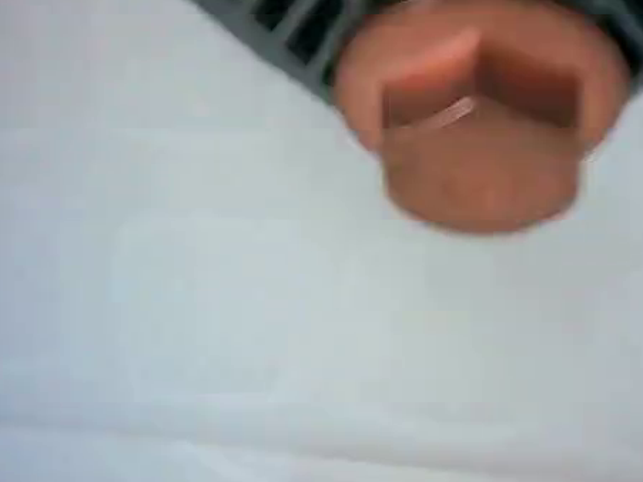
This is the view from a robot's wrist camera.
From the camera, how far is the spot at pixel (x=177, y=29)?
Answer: 31 cm
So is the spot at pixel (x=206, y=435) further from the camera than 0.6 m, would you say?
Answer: no
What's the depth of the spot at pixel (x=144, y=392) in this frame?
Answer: 30 cm
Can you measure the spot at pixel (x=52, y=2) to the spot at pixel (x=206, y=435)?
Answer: 22 cm
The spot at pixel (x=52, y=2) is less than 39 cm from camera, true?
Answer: yes
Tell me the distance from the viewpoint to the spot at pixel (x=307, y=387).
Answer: 32 cm
